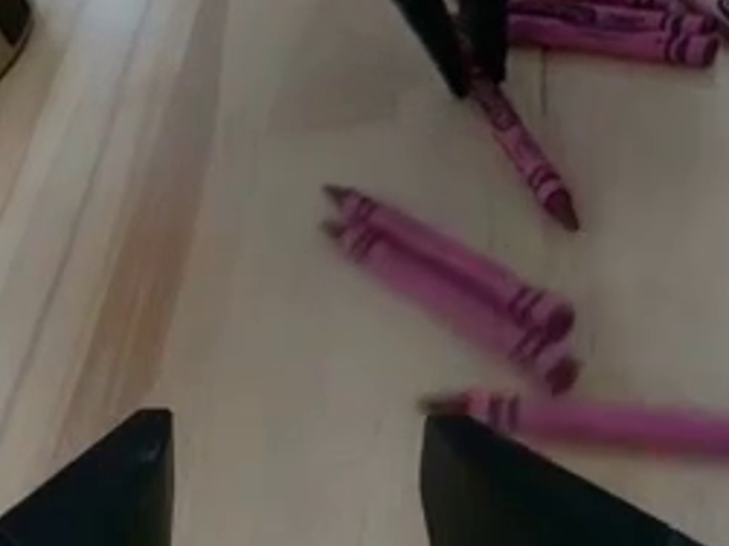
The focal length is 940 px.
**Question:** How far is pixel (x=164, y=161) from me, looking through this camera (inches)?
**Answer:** 13.4 inches

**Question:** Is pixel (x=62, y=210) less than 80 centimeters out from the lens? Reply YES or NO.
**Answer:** YES

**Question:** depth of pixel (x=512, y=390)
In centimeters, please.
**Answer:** 24.2 centimeters

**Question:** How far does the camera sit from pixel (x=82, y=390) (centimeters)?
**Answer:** 28.0 centimeters

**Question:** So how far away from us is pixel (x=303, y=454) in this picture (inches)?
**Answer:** 9.7 inches

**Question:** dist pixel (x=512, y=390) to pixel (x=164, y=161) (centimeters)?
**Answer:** 16.3 centimeters

